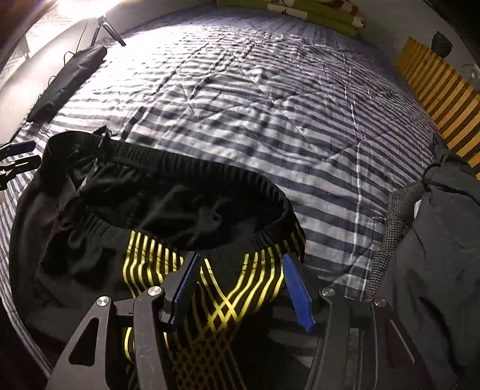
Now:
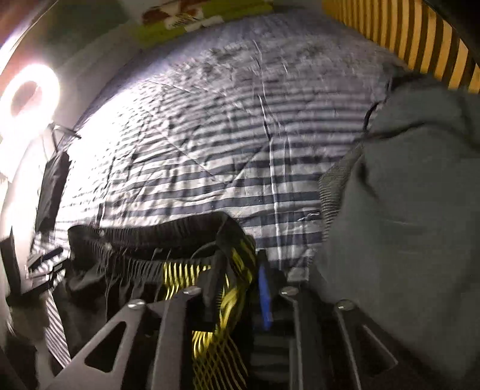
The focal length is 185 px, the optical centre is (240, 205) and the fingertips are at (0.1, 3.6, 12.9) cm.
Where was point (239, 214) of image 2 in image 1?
[331, 190]
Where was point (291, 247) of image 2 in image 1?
[363, 237]
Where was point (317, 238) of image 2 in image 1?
[380, 238]
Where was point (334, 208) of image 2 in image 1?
[401, 219]
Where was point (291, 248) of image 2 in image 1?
[363, 238]
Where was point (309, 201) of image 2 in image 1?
[379, 207]
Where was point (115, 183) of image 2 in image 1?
[171, 94]
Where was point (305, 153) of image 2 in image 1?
[380, 169]
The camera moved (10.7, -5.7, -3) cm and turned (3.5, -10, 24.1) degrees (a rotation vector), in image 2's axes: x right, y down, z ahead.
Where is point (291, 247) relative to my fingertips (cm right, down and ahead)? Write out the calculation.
Match in image 1: (363, 237)
Lens distortion: too large to triangulate
Depth by eye ≈ 16.0 cm
Right of the camera ≈ 4.6 cm
Down from the camera ≈ 3.8 cm
Offset = (right, down, depth) − fingertips = (4.6, 3.8, 16.0) − (0.1, 3.6, 12.9) = (4.5, 0.2, 3.1) cm
Between the fingers? no
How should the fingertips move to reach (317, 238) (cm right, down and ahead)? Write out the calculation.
Match in image 1: (380, 238)
Lens distortion: too large to triangulate
Depth by eye ≈ 15.6 cm
Right of the camera ≈ 7.0 cm
Down from the camera ≈ 3.0 cm
Offset = (right, down, depth) − fingertips = (7.0, 3.0, 15.6) − (0.1, 3.6, 12.9) = (6.9, -0.6, 2.7) cm
Between the fingers? no
